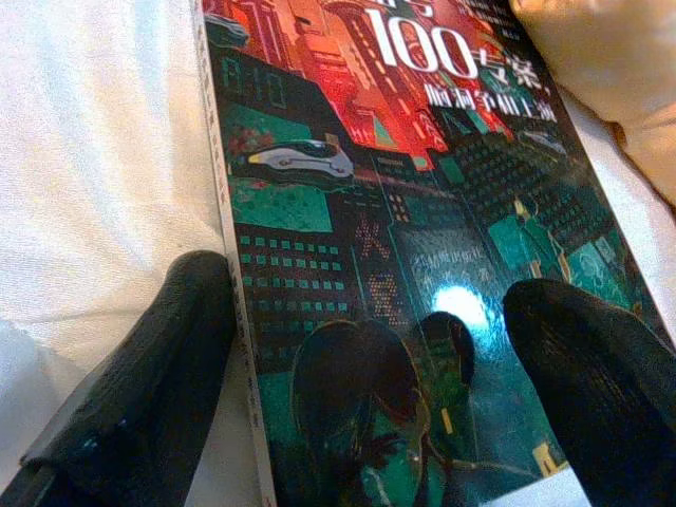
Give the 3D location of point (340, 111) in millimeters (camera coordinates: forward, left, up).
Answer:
(119, 0, 40)

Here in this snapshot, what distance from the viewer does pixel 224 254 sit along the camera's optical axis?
0.349 feet

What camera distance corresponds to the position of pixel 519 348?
103mm

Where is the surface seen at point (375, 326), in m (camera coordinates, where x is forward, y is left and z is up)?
(0.100, -0.008, -0.016)

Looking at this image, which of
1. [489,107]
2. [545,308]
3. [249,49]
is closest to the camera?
[545,308]

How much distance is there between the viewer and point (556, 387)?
0.084m

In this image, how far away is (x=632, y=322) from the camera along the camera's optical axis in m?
0.071

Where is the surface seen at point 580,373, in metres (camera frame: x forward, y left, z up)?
(0.074, -0.041, -0.020)

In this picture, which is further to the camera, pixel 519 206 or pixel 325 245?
pixel 519 206

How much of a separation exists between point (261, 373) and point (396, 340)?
0.034 meters

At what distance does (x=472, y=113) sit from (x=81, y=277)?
13.0cm

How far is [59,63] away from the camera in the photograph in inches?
4.13

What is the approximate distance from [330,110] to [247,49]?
0.028 m

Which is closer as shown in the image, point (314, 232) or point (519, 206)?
point (314, 232)

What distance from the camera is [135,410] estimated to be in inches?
2.27

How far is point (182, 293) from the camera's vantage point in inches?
3.16

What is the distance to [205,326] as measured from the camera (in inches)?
3.17

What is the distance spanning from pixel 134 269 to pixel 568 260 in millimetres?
128

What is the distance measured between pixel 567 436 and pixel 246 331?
0.211 ft

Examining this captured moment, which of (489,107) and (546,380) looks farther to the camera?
(489,107)

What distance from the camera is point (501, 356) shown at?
0.375 feet

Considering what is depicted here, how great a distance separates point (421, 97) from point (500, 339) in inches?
3.09

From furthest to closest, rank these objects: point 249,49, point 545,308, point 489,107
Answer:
point 489,107 → point 249,49 → point 545,308
